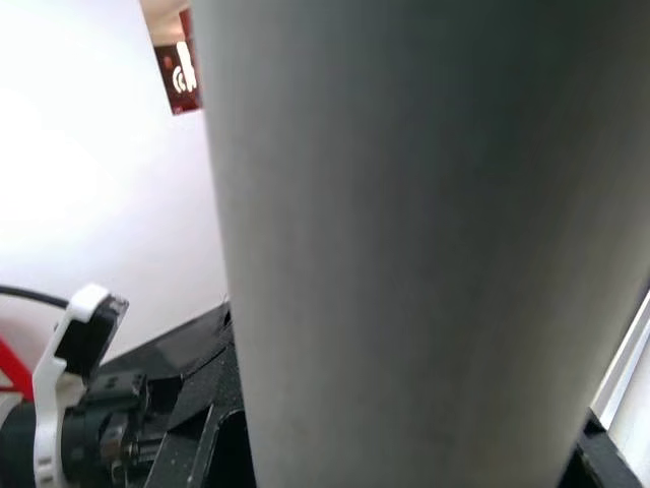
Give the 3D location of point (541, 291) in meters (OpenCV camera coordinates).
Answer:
(0.025, 0.006, 0.047)

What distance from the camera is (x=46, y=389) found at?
20.8cm

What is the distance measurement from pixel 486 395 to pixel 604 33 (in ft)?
0.139

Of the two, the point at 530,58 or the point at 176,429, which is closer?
the point at 530,58

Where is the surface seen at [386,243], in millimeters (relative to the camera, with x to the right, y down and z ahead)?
(7, 0, 46)

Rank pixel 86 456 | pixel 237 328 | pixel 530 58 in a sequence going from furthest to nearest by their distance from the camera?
pixel 86 456 > pixel 237 328 > pixel 530 58

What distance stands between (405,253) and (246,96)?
0.025 m

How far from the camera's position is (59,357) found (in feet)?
0.706

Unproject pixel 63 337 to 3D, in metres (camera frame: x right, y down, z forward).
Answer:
(-0.139, 0.051, 0.217)

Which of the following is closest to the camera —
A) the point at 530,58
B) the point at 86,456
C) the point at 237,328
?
the point at 530,58

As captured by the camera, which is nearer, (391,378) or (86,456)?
(391,378)

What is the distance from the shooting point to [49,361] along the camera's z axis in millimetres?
212

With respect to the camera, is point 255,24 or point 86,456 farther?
point 86,456

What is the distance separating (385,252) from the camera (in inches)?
1.83

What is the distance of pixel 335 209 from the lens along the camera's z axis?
0.046m

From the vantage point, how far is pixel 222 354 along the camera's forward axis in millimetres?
74

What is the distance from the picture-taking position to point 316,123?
43 millimetres

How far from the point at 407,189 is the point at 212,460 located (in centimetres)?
4.8

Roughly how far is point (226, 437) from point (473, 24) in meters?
0.063

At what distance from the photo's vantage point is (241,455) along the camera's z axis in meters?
0.065

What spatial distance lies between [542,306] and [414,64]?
0.031 m

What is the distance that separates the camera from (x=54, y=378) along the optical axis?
210 mm

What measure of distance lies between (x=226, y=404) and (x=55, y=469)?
0.204m
